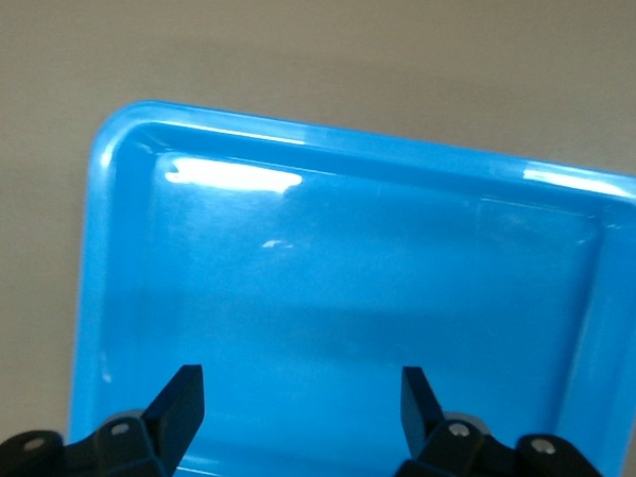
the point at column 452, row 421 distance from lens = 11.3 cm.
depth of the point at column 469, row 347 = 26.5 cm.
d(the point at column 494, row 422, the point at column 237, row 207) = 22.1 cm.
direct distance the point at column 274, row 398–the point at column 545, row 186 = 21.2 cm.
